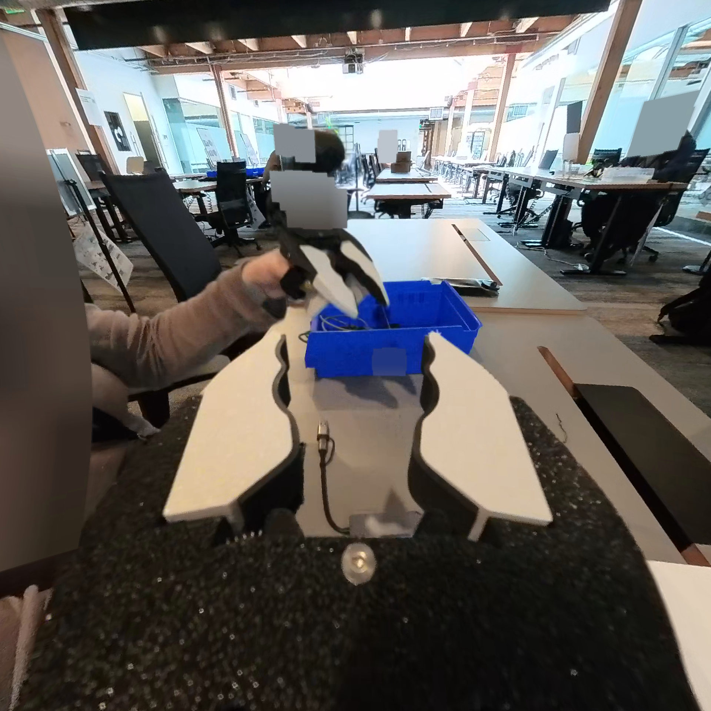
> What's the distance between the metal USB plug located at (x=322, y=433) and the blue bin located at (x=346, y=354)?
[A] 2.8 inches
[B] 5.6 inches
B
> How far into the scene is the metal USB plug located at (x=322, y=433), counting from the camera?
[A] 10.6 inches
[B] 26.0 inches
[C] 16.6 inches
C
> So how far away from us is the blue bin located at (x=346, y=354) in this picture?
[A] 2.9 inches
[B] 5.5 inches
[C] 19.8 inches
[D] 10.5 inches
C
> Give the 3D distance separating the pale table located at (x=514, y=363) and the small grey hub located at (x=381, y=525).
[A] 10.4 inches
[B] 15.8 inches
[C] 4.5 inches
[D] 6.8 inches
B
> Camera distance of the small grey hub located at (x=381, y=525)?
[A] 19.1 inches
[B] 12.8 inches
B
> I need to know which of the point at (x=283, y=339) and the pale table located at (x=514, y=363) is farther from the camera.
[A] the pale table located at (x=514, y=363)
[B] the point at (x=283, y=339)
A
> which one is more distant the point at (x=562, y=427) or the point at (x=23, y=630)
[A] the point at (x=562, y=427)
[B] the point at (x=23, y=630)
A
